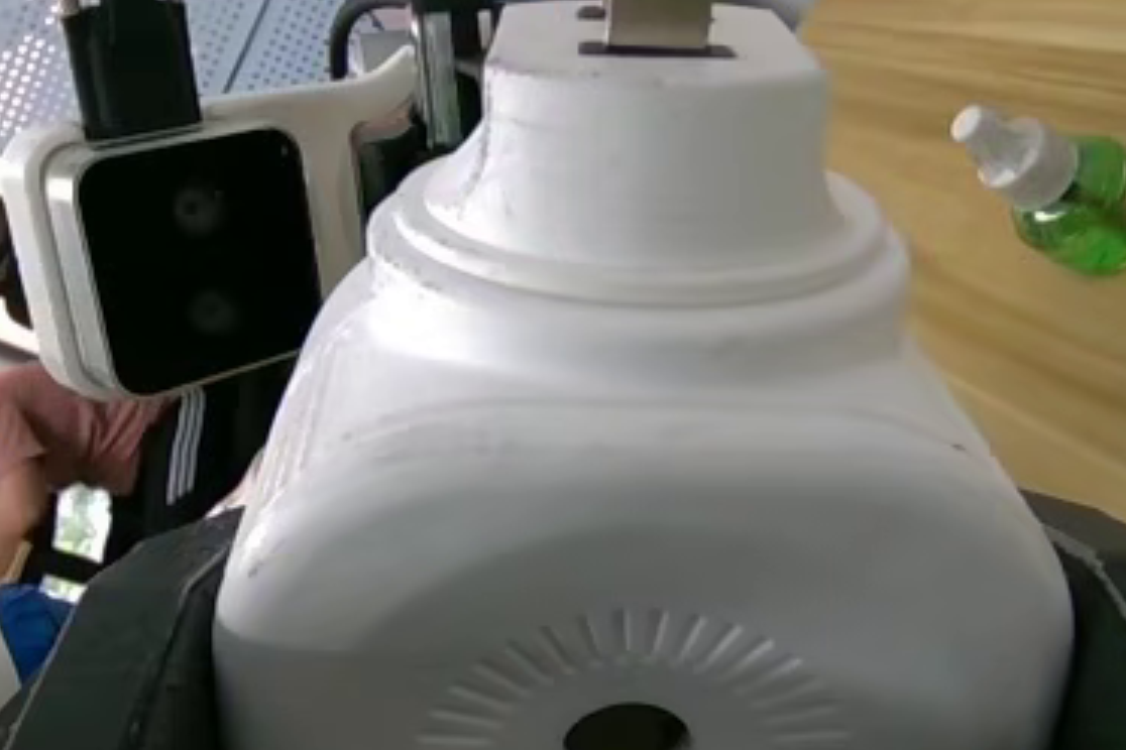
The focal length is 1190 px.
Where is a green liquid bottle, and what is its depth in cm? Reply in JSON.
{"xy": [1088, 204], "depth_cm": 38.7}
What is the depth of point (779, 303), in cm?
7.2
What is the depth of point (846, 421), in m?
0.07
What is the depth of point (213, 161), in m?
0.19
